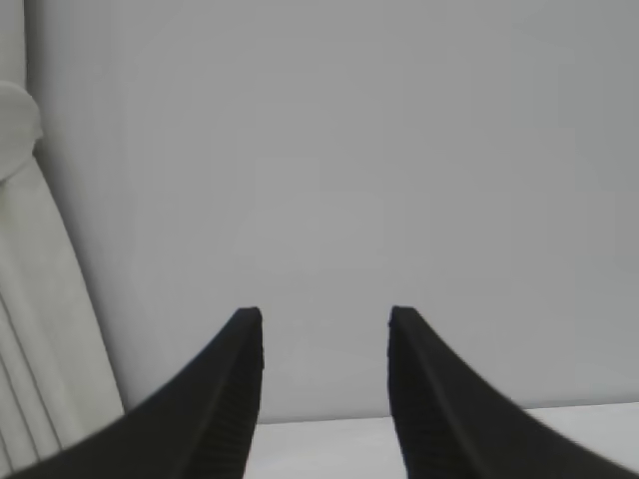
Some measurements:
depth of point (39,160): 60.0 centimetres
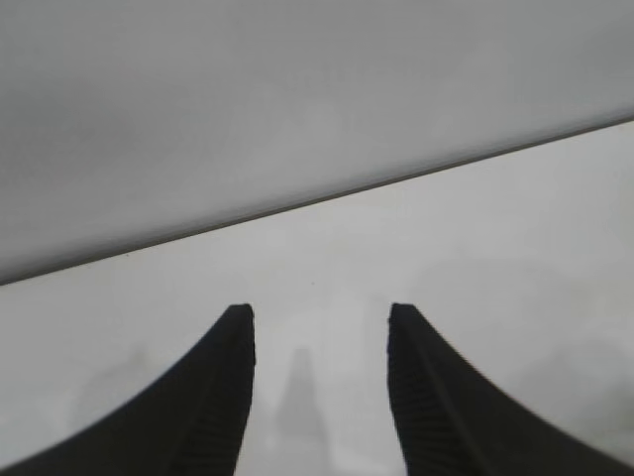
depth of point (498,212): 30.8 centimetres
